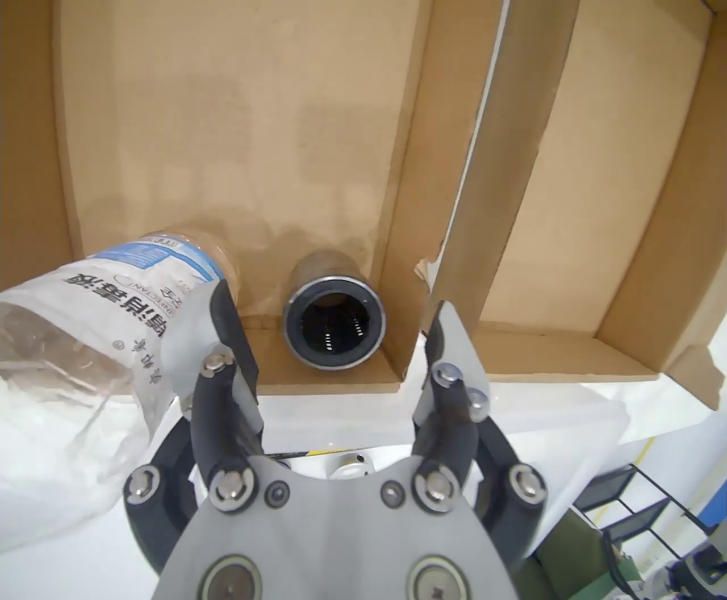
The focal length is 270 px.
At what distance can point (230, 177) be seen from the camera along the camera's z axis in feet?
0.530

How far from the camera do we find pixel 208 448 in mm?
70

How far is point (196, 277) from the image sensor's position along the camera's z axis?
12.8 centimetres

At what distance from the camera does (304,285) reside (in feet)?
0.420

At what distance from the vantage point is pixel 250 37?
0.136 metres

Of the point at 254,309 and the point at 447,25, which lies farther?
the point at 254,309

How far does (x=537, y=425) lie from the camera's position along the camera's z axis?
0.507 feet

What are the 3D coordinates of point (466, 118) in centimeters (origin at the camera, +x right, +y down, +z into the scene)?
(5.4, -8.1, 11.6)

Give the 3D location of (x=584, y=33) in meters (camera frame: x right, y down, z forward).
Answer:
(0.165, -0.184, 0.161)

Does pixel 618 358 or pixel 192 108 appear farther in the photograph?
pixel 618 358

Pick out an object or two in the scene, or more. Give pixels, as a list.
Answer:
- clear plastic bottle (103, 353)
- dark metal cylinder bearing (335, 330)

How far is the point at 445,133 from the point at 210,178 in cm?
13.3

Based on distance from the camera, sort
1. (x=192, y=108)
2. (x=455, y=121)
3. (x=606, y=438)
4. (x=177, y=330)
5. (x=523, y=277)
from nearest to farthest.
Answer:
1. (x=177, y=330)
2. (x=455, y=121)
3. (x=192, y=108)
4. (x=606, y=438)
5. (x=523, y=277)

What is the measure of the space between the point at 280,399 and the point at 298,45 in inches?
7.60

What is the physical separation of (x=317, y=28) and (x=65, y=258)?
0.648ft

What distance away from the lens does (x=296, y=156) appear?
16.3 centimetres

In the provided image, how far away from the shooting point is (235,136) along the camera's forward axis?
15.3 centimetres

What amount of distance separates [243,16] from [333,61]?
0.051 m
